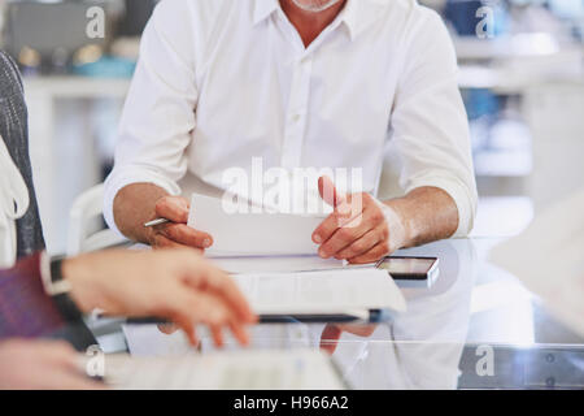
distance camera to the document on desk at (226, 371) - 1166 mm
farther target (the wristwatch, the black smartphone) - the black smartphone
